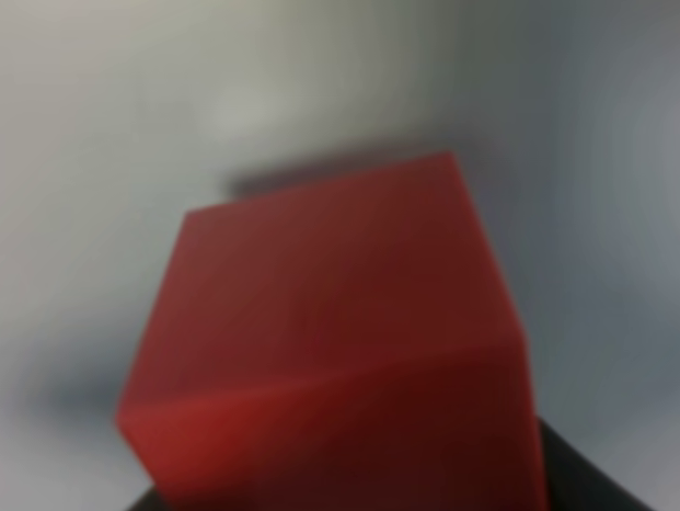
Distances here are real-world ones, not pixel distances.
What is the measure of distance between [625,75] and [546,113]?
0.014m

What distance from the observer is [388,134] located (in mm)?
115

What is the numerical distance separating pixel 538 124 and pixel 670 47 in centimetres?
2.5

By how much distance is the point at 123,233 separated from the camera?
11.9cm

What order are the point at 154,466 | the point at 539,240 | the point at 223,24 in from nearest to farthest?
the point at 154,466, the point at 223,24, the point at 539,240

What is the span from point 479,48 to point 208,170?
5.0 centimetres

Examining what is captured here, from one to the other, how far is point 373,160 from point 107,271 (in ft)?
0.173

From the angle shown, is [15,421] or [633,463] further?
[15,421]

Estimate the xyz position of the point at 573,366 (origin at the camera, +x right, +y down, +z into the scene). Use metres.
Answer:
(0.051, 0.024, 0.144)

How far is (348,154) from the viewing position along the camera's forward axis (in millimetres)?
116

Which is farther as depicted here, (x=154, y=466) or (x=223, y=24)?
(x=223, y=24)

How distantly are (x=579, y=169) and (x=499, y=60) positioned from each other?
2.6 cm

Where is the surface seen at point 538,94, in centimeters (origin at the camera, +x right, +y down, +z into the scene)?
(3.4, -2.7, 11.4)

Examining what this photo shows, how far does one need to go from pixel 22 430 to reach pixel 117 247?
4.8cm

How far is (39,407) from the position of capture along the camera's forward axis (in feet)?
0.442

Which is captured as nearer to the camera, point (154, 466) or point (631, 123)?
point (154, 466)

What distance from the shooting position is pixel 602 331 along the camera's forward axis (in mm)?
140

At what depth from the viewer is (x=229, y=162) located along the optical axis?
0.114m

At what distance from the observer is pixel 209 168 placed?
114mm

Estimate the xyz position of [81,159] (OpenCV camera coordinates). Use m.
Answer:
(-0.043, -0.016, 0.112)

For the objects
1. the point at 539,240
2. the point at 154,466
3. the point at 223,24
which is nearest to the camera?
the point at 154,466

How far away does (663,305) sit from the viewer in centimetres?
13.8

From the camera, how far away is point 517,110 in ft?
0.377
